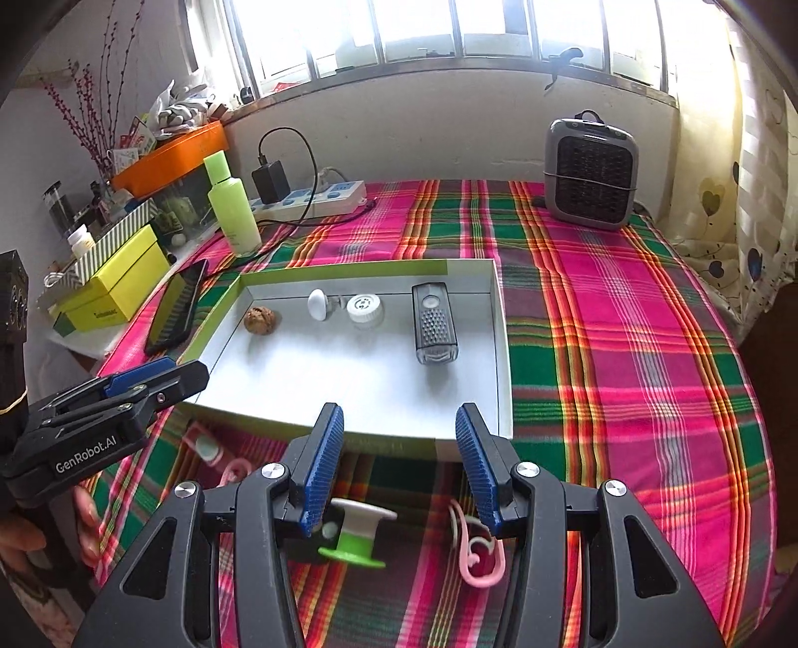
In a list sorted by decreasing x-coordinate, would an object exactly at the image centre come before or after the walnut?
before
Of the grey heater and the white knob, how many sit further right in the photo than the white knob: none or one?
one
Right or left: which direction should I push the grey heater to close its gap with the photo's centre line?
left
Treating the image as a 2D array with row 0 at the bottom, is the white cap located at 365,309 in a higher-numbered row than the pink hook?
yes
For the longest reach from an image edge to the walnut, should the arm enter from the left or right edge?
right
